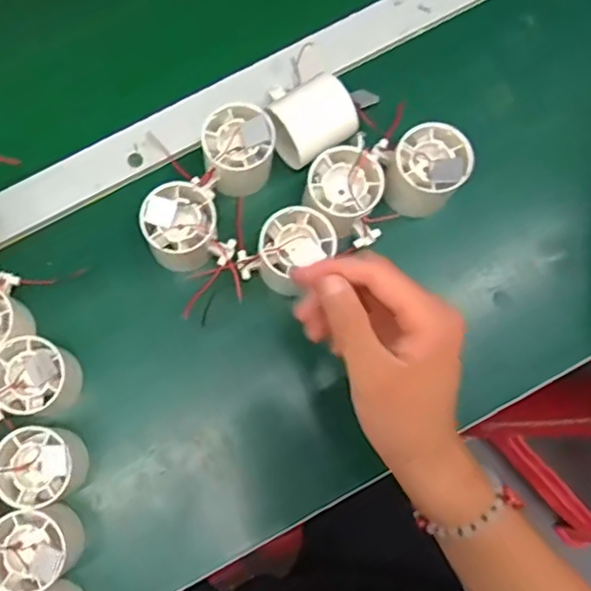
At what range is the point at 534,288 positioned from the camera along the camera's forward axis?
0.498 meters

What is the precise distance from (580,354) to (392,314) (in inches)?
8.31

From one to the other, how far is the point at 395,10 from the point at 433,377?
1.173ft

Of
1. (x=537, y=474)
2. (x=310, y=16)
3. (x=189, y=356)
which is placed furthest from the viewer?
(x=537, y=474)

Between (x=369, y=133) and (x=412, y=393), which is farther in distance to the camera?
(x=369, y=133)

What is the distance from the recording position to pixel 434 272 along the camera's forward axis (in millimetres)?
494

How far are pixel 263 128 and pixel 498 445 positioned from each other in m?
0.854

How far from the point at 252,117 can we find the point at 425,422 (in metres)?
0.255

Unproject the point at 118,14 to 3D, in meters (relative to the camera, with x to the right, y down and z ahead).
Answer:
(-0.286, -0.444, 0.954)

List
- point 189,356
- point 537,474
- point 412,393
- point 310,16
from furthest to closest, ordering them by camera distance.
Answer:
point 537,474, point 310,16, point 189,356, point 412,393

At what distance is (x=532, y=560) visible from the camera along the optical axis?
0.372 metres

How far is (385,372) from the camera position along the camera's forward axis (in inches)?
13.53

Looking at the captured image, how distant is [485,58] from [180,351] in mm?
365

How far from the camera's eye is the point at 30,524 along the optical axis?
382 mm

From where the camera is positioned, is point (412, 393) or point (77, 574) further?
point (77, 574)

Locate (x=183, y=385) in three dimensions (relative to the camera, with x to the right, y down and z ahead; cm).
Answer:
(-10.1, 8.1, 52.7)

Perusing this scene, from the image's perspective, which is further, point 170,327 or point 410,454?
point 170,327

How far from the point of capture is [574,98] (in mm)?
535

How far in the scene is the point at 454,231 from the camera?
1.639ft

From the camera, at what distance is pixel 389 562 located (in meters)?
0.539

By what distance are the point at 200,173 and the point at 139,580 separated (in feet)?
1.046

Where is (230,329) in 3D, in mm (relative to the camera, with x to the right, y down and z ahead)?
(-61, 32, 539)

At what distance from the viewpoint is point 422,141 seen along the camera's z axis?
1.555 ft
